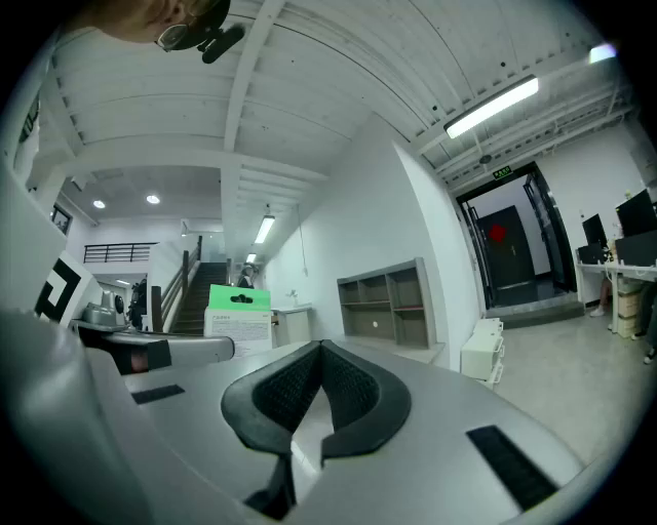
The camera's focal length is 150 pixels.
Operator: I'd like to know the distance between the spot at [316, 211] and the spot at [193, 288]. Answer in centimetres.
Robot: Around 408.4 centimetres
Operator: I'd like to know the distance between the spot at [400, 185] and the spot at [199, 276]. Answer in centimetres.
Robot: Around 530.6 centimetres
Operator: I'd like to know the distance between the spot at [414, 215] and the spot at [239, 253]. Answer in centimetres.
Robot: Around 450.9 centimetres
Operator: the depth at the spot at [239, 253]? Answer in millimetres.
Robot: Around 4204 millimetres
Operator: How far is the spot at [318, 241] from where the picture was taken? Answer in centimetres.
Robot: Around 211.1 centimetres
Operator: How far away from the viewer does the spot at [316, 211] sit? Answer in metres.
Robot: Around 2.156 metres
